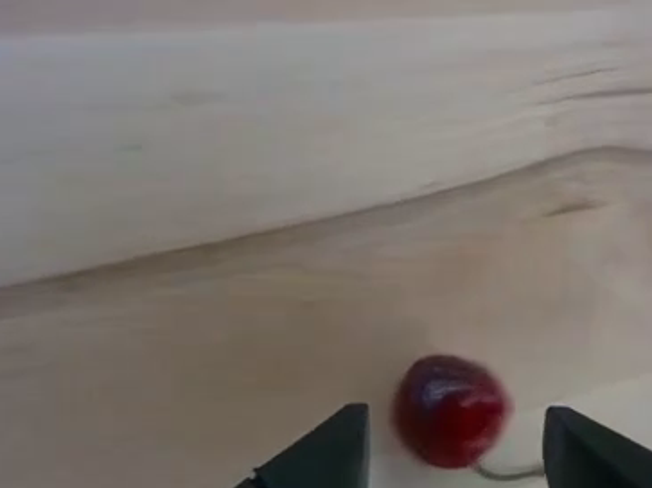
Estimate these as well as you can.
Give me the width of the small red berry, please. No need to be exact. 2 cm
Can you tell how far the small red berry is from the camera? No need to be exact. 11 cm
